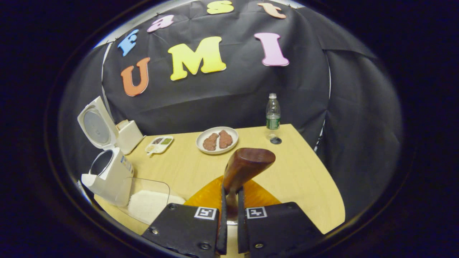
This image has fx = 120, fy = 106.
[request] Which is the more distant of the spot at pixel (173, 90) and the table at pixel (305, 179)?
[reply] spot at pixel (173, 90)
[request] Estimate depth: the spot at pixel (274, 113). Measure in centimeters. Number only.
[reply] 44.2
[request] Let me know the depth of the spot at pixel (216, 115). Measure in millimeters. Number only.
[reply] 711
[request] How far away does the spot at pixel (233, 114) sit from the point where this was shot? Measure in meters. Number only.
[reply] 0.709
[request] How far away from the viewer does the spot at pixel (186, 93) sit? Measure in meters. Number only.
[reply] 0.646
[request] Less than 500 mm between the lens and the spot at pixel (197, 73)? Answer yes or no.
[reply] No
